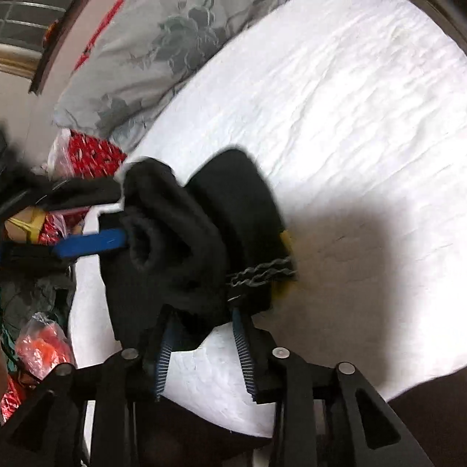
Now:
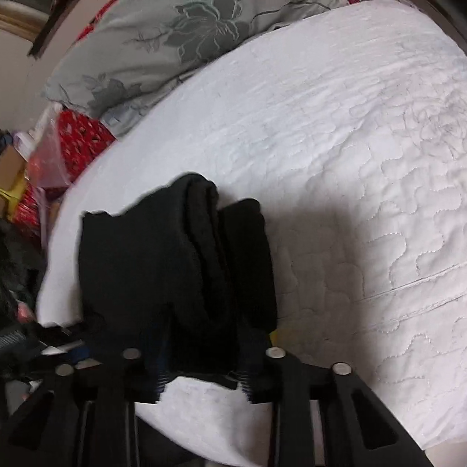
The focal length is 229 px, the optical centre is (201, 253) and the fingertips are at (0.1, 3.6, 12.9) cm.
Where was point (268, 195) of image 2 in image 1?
[262, 146]
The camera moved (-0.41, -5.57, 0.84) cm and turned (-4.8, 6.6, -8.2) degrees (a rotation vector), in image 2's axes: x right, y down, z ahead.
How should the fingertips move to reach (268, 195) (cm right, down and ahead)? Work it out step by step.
Match in image 1: (262, 146)
Lens distortion: too large to triangulate
Depth by eye: about 16.3 cm
Right of the camera: about 5.1 cm
Down from the camera: about -4.3 cm
Offset = (right, down, depth) - fingertips = (5.1, -4.3, 16.3) - (0.1, 3.6, 12.9) = (5.0, -7.9, 3.4) cm
Would closing now pinch that exact spot? no
